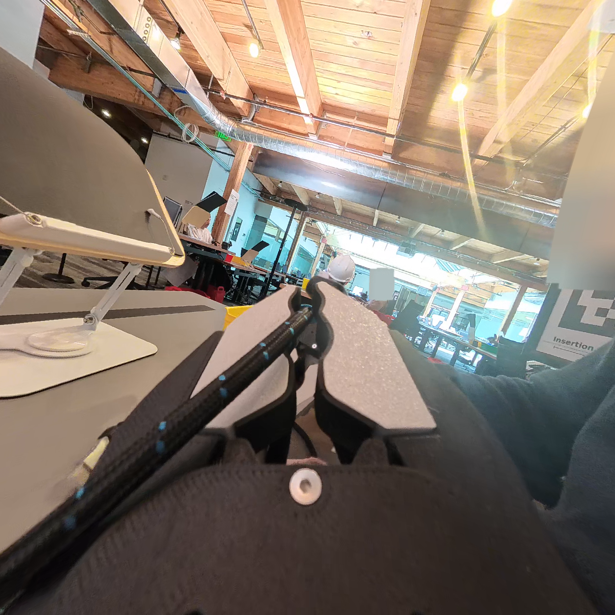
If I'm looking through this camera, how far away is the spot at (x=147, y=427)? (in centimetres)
Maybe 6.3 cm.
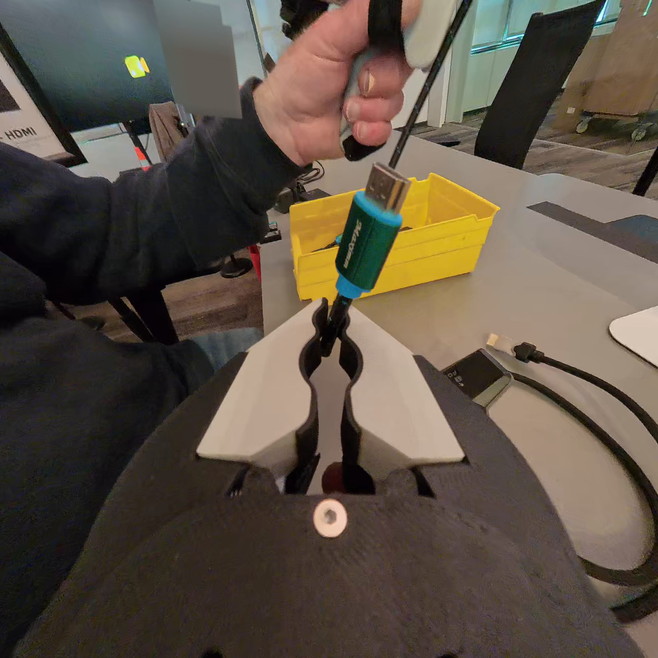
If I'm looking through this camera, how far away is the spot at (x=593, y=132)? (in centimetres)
Maybe 295.4 cm.
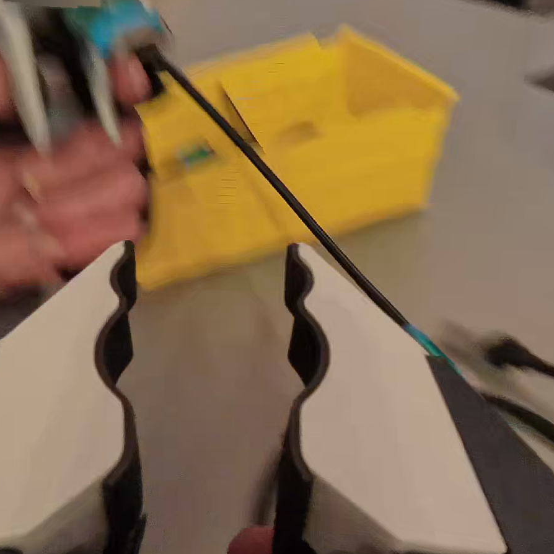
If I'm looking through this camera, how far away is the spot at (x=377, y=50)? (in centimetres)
Maybe 49.7 cm.
